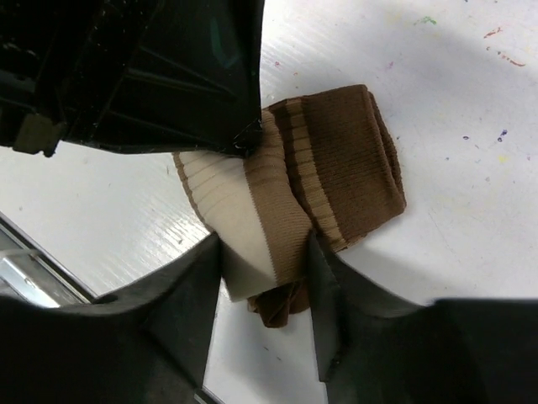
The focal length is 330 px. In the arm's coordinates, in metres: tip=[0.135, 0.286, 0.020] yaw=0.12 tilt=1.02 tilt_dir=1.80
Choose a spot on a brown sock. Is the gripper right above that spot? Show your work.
Brown sock: at (342, 166)
Going straight down, the gripper lands at: (264, 241)
Error right in the picture ≈ 0.035 m
Error up in the picture ≈ 0.033 m
Picture right, in the arm's axes = (cos(yaw), sin(yaw)) = (cos(0.12), sin(0.12)) = (0.993, 0.120)
Picture up, in the arm's axes = (-sin(yaw), cos(yaw)) = (-0.120, 0.993)
Move = error right · picture right + error up · picture up = 0.035 · (0.993, 0.120) + 0.033 · (-0.120, 0.993) = (0.031, 0.037) m
New position = tip + move = (0.135, 0.286) + (0.031, 0.037) = (0.166, 0.323) m
Length of the move = √(0.031² + 0.037²) = 0.048 m
Lined up (within 0.02 m)? 0.048 ≥ 0.02, so no
